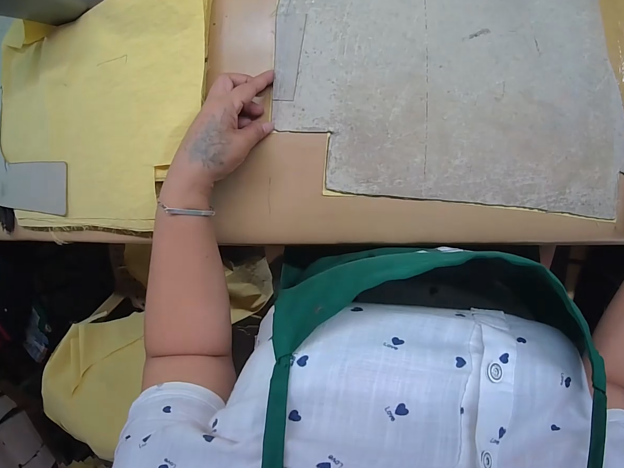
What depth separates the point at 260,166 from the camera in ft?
1.07

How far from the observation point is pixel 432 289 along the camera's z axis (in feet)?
0.79

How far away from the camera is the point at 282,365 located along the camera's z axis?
0.567ft

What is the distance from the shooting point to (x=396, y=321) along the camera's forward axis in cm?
18.7

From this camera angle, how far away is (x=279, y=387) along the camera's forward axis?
160mm

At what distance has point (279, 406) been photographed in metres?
0.15

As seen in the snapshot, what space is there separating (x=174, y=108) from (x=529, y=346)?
1.226ft

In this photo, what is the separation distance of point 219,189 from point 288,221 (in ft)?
0.28

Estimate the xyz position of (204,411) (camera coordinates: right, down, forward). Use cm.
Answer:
(-7.4, 12.3, 19.2)

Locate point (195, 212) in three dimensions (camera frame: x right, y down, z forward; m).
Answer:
(-0.100, -0.018, 0.265)

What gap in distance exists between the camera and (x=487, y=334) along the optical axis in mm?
171

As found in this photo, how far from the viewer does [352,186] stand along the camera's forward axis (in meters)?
0.31

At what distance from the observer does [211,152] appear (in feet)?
0.84

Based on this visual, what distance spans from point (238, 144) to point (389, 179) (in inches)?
5.66

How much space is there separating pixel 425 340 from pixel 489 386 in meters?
0.05

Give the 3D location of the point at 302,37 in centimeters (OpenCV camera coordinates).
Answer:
(-1.0, -19.8, 28.4)
